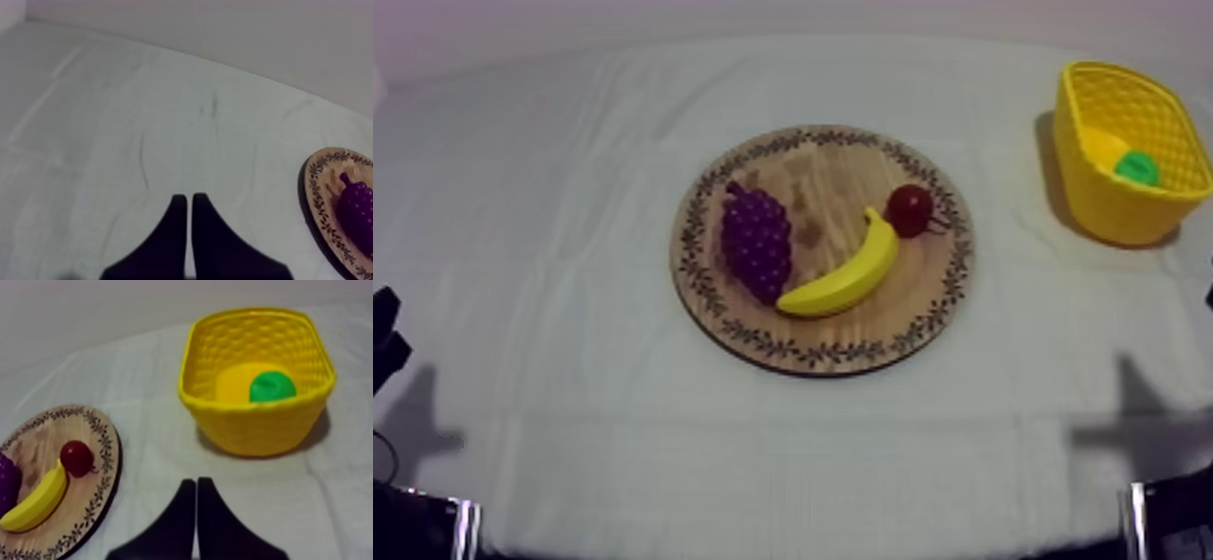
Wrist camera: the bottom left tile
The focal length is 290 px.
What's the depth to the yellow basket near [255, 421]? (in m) 0.296 m.
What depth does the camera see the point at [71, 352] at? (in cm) 67.6 cm.
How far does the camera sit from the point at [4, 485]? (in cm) 38.2 cm.
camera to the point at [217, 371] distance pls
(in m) 0.474 m.
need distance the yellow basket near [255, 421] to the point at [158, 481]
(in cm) 15.4 cm.
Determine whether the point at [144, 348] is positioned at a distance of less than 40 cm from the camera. Nope.
